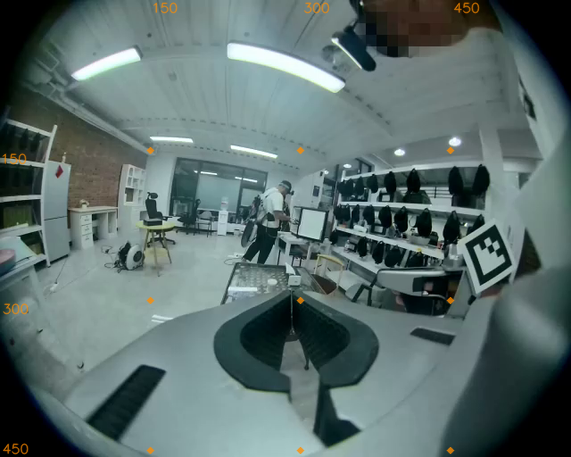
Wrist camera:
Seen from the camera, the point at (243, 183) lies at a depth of 16 feet.
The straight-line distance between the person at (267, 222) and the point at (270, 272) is 4 feet.
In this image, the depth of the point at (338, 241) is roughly 7 feet.
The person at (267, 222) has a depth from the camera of 7 feet.
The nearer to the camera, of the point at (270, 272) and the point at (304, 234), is the point at (270, 272).
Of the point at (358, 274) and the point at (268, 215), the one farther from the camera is the point at (358, 274).
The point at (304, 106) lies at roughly 6 feet from the camera.
